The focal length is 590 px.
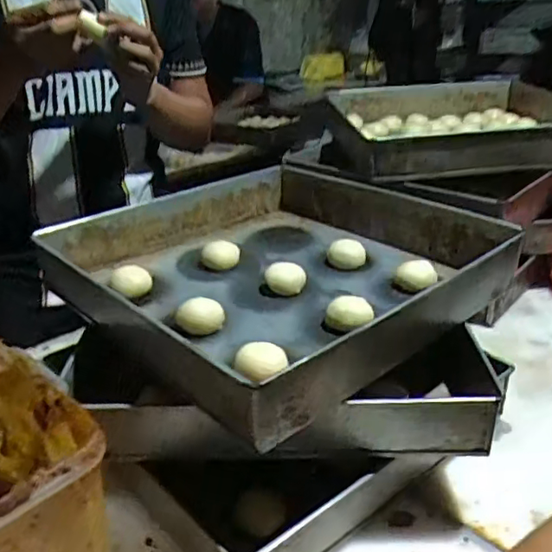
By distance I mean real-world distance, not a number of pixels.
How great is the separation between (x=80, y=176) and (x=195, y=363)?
0.701 meters

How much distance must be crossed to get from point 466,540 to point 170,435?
29.9cm

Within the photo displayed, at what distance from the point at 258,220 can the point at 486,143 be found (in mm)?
377

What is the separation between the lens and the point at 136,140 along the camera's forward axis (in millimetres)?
1046

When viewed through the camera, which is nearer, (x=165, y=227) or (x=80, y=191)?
(x=165, y=227)

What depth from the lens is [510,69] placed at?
1.725 m

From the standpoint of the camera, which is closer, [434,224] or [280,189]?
[434,224]

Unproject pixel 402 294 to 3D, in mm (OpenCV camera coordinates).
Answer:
(150, 22, 699)

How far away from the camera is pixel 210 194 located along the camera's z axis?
2.888 feet

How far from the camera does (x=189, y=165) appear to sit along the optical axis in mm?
2128

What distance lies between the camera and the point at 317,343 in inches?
24.19

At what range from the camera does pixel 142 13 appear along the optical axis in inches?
40.17

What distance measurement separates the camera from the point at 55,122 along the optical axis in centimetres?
100.8

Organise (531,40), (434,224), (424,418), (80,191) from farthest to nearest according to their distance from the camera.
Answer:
(531,40) → (80,191) → (434,224) → (424,418)

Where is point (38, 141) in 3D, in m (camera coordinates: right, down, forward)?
(-0.406, -0.230, 1.011)

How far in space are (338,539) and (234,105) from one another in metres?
2.171

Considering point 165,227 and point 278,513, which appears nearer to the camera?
point 278,513

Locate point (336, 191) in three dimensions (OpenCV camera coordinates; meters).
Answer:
(0.090, -0.126, 0.881)

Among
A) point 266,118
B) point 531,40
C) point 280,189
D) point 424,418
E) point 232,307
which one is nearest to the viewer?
point 424,418

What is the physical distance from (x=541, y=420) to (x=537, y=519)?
0.167m

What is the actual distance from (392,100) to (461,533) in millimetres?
1029

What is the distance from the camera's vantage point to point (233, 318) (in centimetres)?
64.8

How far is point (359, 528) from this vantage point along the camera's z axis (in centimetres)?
57.5
